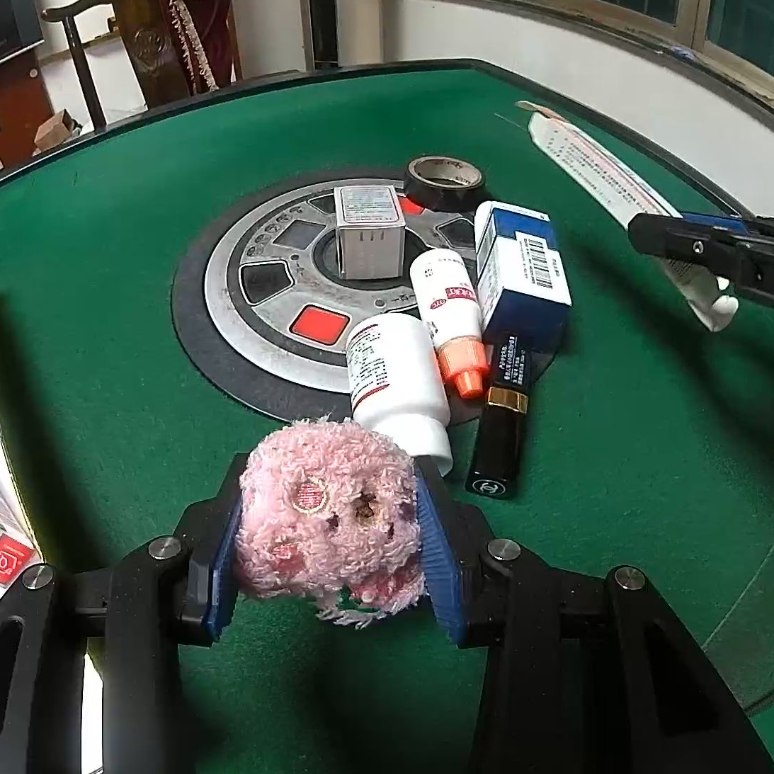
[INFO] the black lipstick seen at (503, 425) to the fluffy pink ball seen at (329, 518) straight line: 9.1 cm
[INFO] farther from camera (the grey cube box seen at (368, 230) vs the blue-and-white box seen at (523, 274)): the grey cube box
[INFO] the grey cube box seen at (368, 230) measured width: 3.4 cm
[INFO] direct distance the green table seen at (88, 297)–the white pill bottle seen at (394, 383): 20.3 cm
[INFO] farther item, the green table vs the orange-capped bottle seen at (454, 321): the green table
